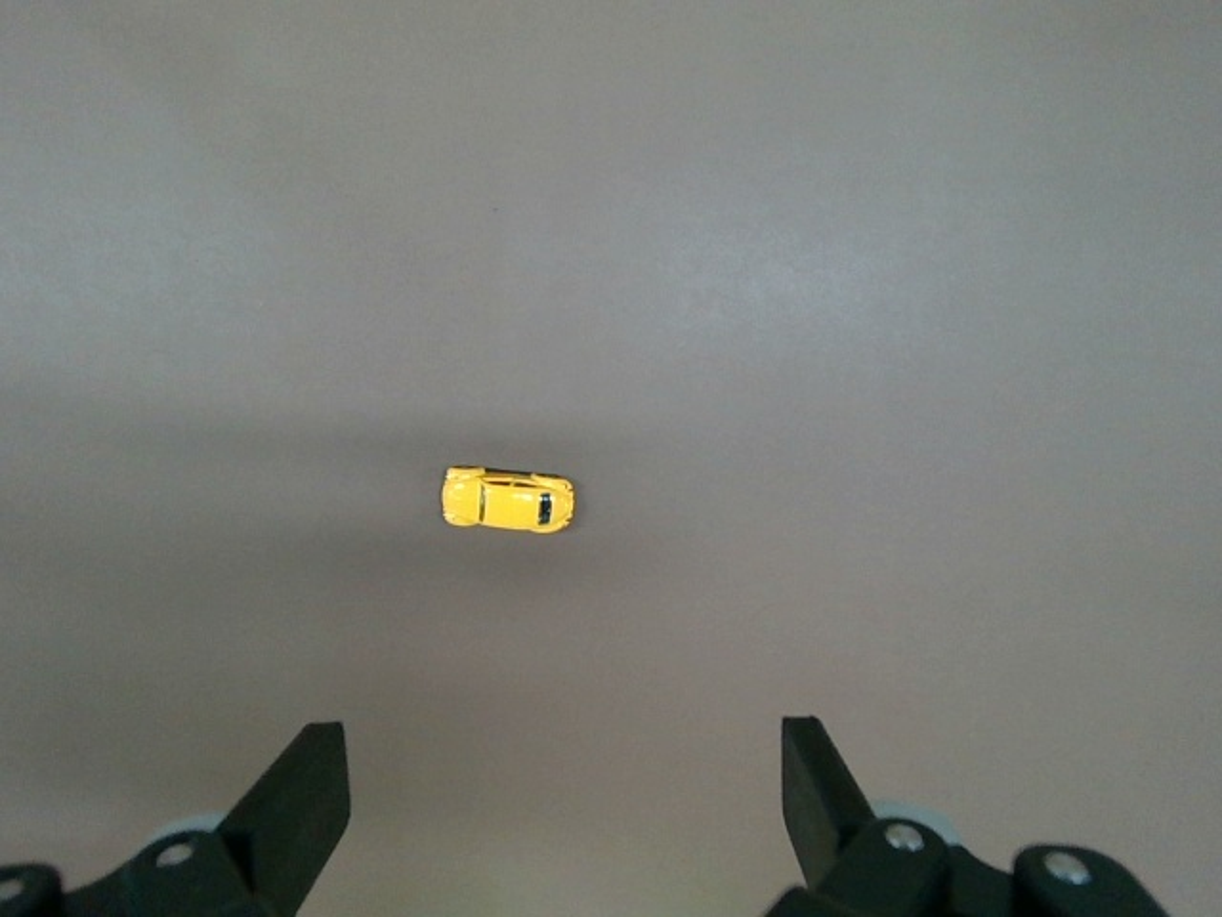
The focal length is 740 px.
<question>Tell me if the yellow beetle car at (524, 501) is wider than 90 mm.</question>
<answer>No.</answer>
